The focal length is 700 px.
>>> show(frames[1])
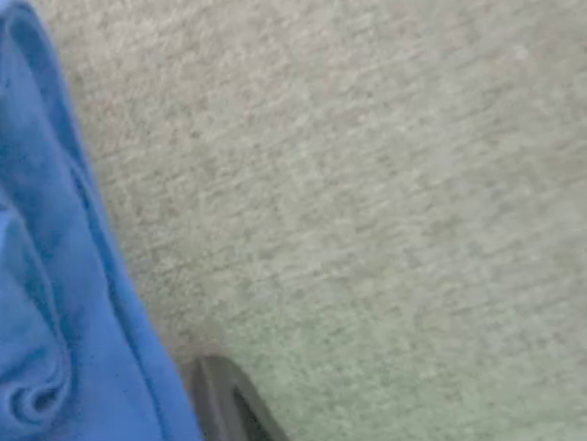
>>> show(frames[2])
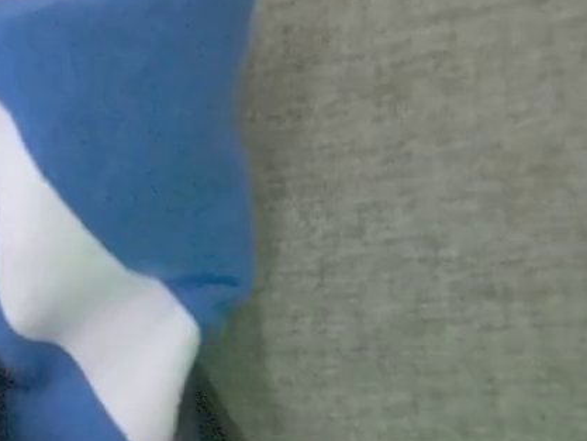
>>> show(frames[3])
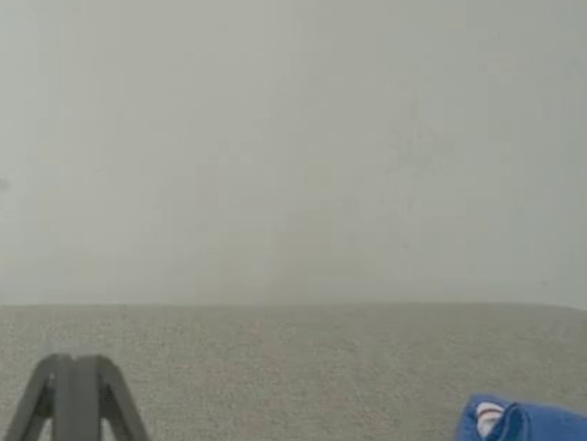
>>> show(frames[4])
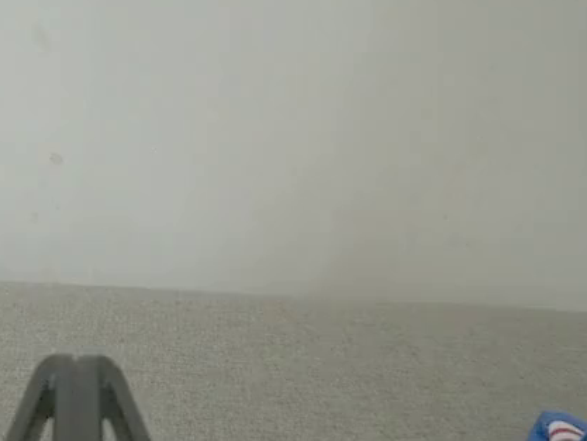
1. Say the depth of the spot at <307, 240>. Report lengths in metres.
0.569 metres
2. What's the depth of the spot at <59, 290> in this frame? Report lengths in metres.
0.410 metres
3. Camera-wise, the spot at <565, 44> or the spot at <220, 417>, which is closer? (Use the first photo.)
the spot at <220, 417>
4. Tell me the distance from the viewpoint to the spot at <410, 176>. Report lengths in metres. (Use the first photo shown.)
0.104 metres
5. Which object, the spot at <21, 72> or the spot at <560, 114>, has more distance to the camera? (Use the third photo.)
the spot at <560, 114>
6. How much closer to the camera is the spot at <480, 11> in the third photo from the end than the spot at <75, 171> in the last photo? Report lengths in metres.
0.423 metres
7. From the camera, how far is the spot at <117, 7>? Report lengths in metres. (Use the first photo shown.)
0.105 metres
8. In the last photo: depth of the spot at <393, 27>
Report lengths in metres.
0.509 metres
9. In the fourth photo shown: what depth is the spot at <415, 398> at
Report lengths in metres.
0.363 metres
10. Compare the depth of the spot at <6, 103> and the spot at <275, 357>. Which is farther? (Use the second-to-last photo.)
the spot at <6, 103>
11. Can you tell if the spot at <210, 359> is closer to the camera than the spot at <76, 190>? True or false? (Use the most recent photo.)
true
